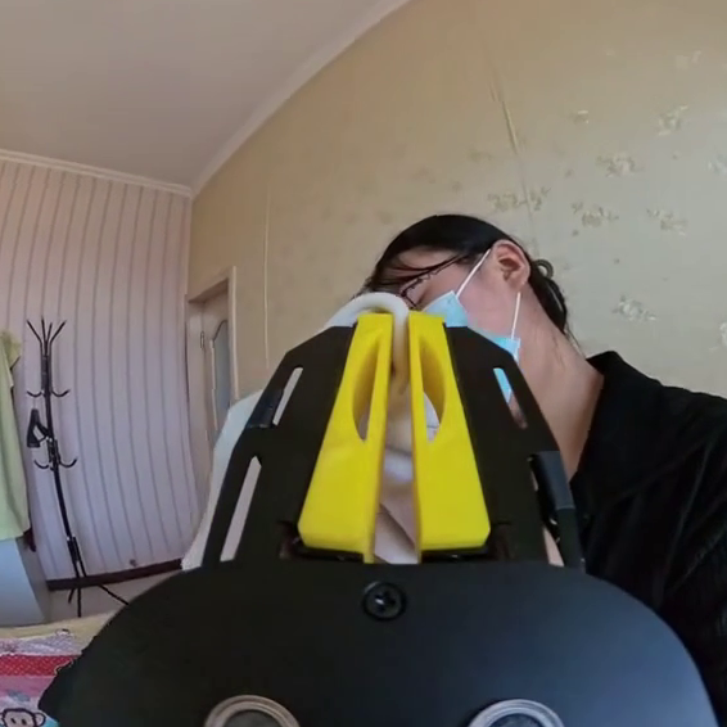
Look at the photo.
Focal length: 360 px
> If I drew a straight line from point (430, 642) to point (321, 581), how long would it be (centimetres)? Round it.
About 2 centimetres apart.
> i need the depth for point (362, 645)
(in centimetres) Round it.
Its depth is about 5 centimetres.
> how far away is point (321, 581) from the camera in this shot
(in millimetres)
Approximately 54 millimetres.
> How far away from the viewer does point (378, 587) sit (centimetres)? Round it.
Its depth is about 5 centimetres.
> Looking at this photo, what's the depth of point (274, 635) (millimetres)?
47 millimetres from the camera.
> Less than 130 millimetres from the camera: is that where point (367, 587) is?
Yes
